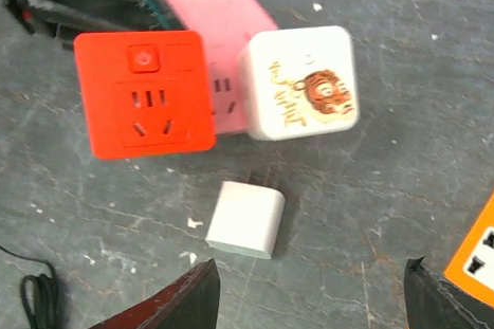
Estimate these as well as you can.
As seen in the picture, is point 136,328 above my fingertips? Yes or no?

No.

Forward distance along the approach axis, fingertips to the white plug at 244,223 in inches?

4.0

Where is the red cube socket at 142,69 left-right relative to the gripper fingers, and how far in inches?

left: 3.2

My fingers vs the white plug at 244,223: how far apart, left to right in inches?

left: 1.7

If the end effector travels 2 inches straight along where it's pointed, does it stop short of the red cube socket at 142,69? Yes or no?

Yes.

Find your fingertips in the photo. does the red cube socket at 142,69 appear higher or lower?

Higher.

